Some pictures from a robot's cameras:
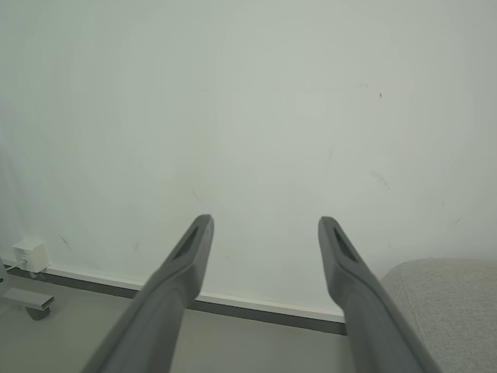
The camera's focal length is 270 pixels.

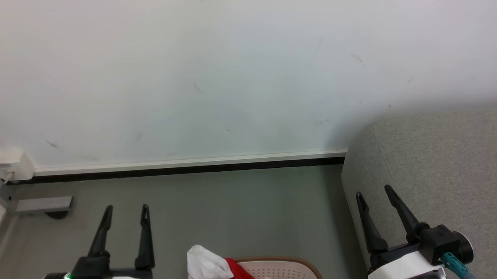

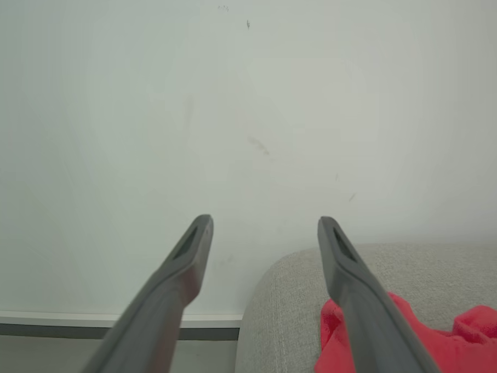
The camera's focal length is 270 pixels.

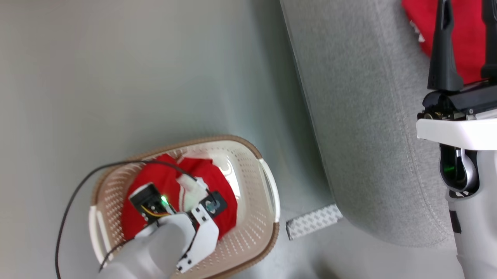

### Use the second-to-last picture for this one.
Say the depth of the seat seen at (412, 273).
Depth: 260 mm.

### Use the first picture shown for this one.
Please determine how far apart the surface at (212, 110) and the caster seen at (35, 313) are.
Close to 760 mm.

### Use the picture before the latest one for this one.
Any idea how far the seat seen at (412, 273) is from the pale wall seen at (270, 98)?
I'd say 285 mm.

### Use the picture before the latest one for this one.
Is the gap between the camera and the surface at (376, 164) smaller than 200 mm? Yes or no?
no

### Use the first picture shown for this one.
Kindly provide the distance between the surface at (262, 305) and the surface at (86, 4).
Just about 804 mm.

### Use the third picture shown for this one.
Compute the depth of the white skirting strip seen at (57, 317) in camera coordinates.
Estimated at 547 mm.

